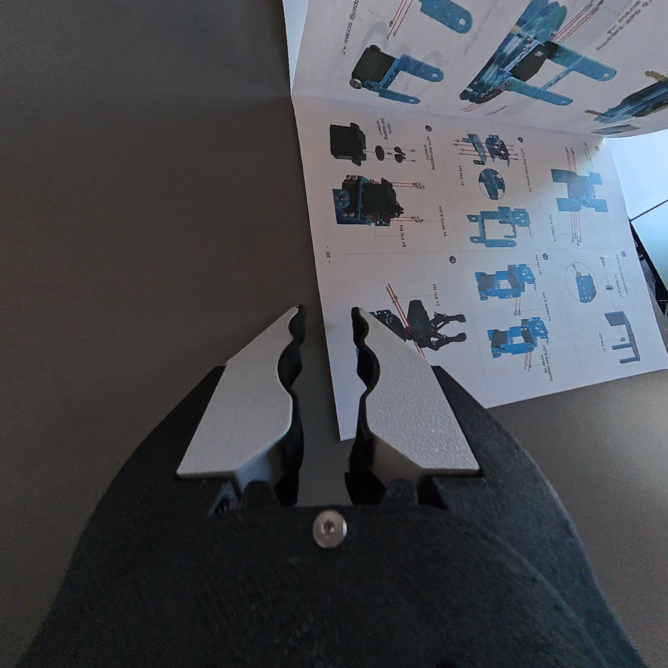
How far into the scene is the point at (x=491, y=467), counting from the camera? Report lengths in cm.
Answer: roughly 6.4 centimeters
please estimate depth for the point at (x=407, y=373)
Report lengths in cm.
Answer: roughly 9.1 centimeters
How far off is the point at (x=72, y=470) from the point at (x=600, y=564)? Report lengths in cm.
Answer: roughly 30.1 centimeters
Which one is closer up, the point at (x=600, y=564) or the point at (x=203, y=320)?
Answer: the point at (x=203, y=320)
